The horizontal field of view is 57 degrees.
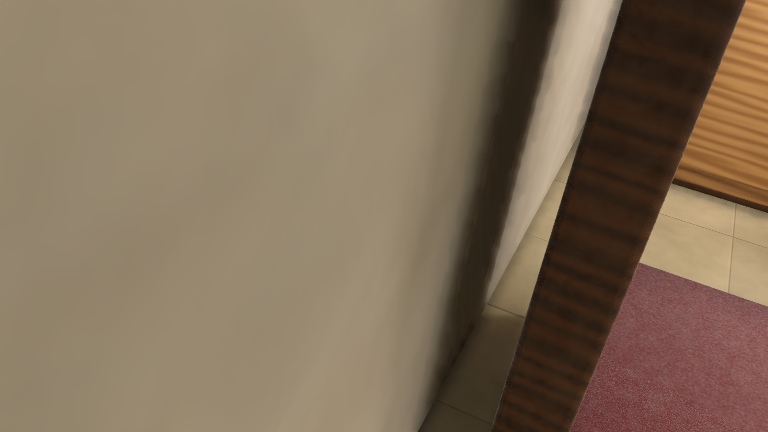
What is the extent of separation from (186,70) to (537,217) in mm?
2362

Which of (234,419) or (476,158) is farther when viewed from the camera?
(476,158)

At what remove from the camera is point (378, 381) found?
1214 mm

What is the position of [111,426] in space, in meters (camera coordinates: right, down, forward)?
(-0.194, 0.150, 0.497)

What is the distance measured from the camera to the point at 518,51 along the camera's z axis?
1.374m

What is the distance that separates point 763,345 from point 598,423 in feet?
2.359

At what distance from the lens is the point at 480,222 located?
162.8 centimetres

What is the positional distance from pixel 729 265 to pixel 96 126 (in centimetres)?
261.8

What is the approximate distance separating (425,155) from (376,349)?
331mm

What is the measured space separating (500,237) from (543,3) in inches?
30.19

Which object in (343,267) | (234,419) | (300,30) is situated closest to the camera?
(300,30)

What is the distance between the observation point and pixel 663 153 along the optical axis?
1.101 metres

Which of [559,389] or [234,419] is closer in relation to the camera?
[234,419]

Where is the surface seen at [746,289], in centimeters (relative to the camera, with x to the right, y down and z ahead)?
(127.4, 25.8, 246.2)

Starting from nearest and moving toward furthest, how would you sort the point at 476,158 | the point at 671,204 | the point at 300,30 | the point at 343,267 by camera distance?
the point at 300,30 < the point at 343,267 < the point at 476,158 < the point at 671,204

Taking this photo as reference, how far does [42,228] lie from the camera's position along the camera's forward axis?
14.71 inches

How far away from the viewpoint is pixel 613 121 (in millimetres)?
1110

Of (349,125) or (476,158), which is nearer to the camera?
(349,125)

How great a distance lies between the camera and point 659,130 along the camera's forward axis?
3.563ft

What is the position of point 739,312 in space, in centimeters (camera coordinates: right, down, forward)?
(118.5, 32.2, 233.4)

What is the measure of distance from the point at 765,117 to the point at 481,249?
5.118 ft

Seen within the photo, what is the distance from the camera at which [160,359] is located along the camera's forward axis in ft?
1.733

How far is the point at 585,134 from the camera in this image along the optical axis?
3.760ft
